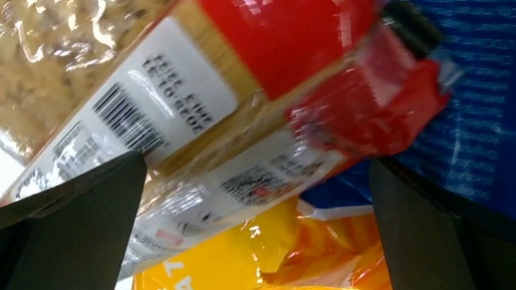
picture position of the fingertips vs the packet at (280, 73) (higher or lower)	Lower.
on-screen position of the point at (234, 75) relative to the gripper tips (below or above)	Above.
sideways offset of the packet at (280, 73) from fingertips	Right: 9 millimetres.
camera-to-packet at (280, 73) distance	113 millimetres.
